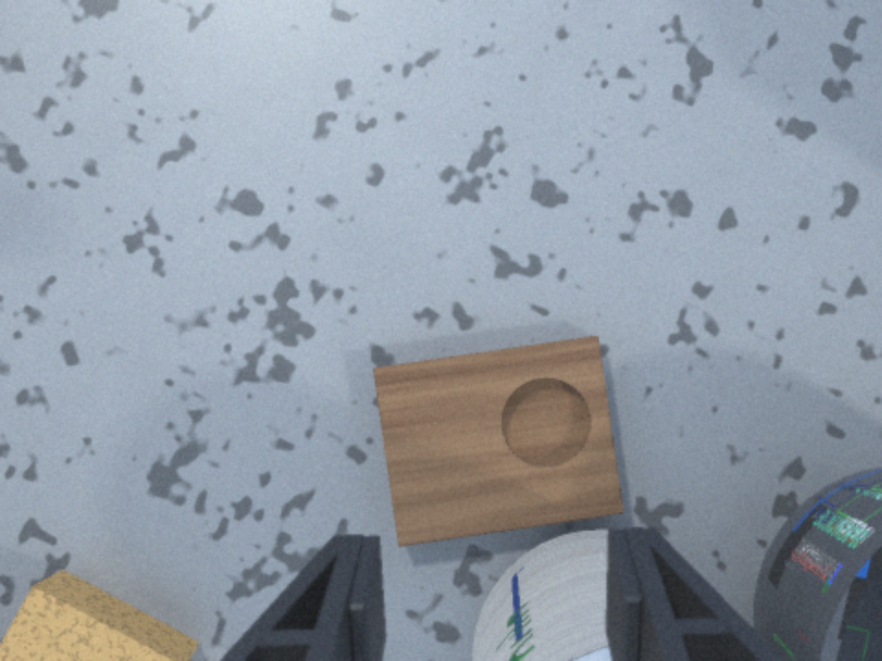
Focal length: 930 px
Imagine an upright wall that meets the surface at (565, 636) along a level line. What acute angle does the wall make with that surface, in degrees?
0 degrees
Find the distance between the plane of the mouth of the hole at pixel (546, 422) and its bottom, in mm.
5 millimeters
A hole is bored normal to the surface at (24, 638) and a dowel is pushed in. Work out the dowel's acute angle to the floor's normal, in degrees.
0 degrees
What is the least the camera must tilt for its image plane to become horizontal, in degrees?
3 degrees
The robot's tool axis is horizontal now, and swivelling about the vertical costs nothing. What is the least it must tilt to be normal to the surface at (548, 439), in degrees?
90 degrees
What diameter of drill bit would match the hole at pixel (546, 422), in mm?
26 millimeters
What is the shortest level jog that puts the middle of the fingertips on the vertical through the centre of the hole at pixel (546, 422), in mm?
18 millimeters
